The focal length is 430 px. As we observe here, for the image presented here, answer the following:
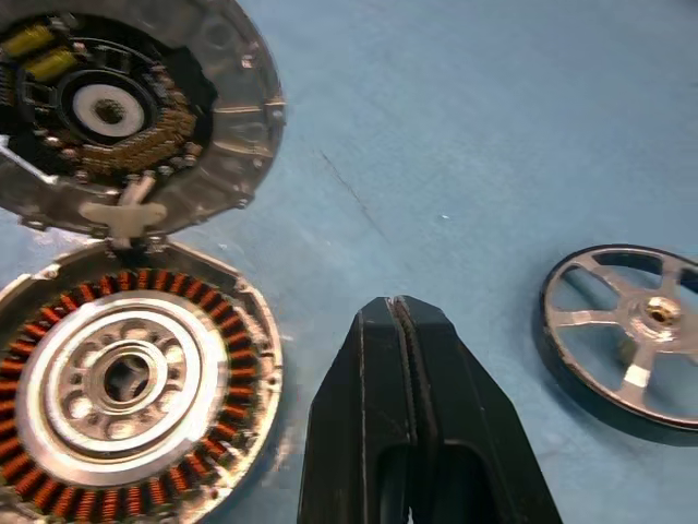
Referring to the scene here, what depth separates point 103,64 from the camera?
0.336 feet

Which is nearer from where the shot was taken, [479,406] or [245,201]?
[479,406]

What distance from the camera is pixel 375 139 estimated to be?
233 millimetres

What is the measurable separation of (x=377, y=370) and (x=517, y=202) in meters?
0.18

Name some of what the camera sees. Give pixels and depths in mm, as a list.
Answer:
- spoked rotor (633,333): 173 mm
- lid (132,109): 113 mm

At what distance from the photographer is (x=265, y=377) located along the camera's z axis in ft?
0.51

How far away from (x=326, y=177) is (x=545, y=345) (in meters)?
0.13

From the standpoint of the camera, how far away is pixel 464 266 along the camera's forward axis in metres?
0.20

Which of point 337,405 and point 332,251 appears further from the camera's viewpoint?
point 332,251

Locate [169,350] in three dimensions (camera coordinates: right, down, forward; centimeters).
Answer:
(-6.3, 3.2, 15.2)

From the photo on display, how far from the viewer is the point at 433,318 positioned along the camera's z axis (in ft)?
0.28

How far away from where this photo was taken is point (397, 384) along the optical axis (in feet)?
0.22

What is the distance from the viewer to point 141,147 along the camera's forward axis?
0.12m

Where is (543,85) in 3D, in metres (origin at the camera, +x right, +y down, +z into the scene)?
(0.124, -0.111, 0.267)

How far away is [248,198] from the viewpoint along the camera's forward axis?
138 millimetres

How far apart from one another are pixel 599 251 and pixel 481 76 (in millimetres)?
130

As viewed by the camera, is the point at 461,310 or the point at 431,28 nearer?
the point at 461,310

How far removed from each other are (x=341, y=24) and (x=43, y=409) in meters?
0.26
